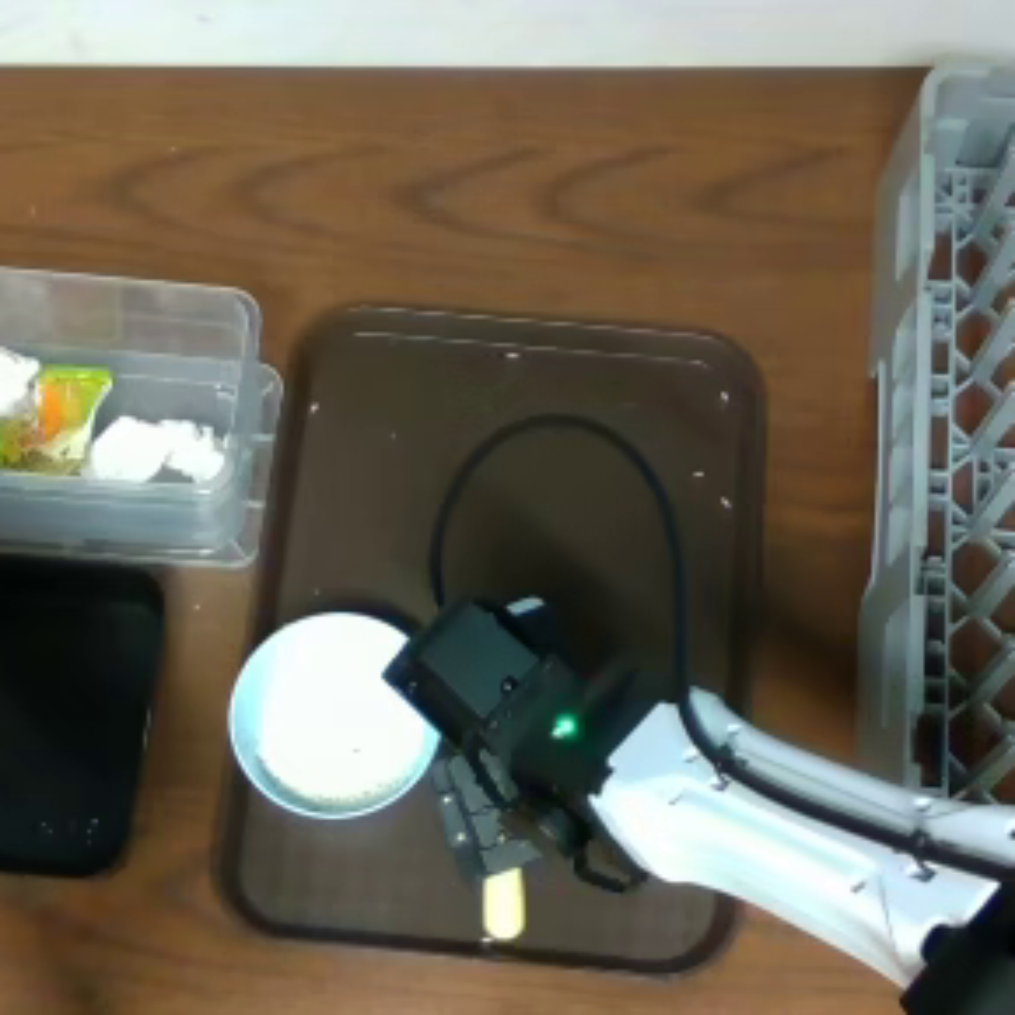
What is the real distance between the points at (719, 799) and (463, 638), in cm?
16.9
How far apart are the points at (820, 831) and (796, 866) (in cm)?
1.4
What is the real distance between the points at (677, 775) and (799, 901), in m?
0.070
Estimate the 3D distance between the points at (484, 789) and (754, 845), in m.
0.283
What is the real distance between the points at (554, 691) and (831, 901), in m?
0.207
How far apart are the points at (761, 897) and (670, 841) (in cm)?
4.0
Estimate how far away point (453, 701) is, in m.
0.720
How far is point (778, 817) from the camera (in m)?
0.547
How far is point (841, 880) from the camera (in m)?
0.513
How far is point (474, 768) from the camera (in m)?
0.820
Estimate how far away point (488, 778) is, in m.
0.819
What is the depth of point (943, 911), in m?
0.478
